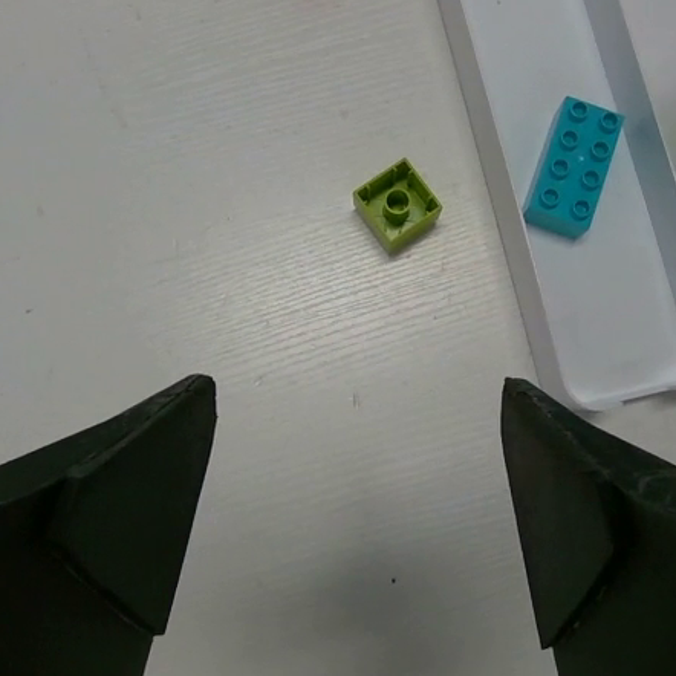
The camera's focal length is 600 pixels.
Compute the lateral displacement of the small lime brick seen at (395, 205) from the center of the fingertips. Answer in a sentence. Compared with the fingertips, the small lime brick seen at (395, 205) sits off to the side by 1.3 cm right.
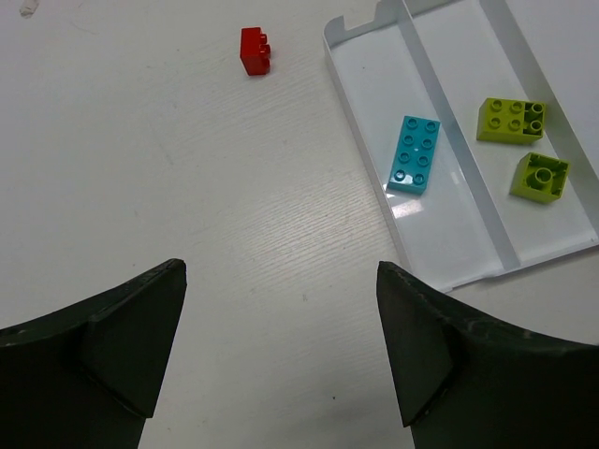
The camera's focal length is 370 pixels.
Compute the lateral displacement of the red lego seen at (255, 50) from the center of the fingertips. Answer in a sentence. Compared with the fingertips, the red lego seen at (255, 50) sits off to the side by 3.1 cm left.
